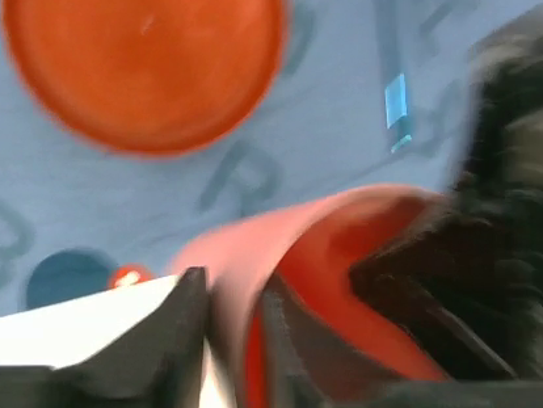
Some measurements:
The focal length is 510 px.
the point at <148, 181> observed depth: 342 millimeters.
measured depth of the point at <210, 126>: 338 millimeters.
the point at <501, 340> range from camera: 131 millimeters.
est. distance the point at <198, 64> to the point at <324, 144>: 102 millimeters.
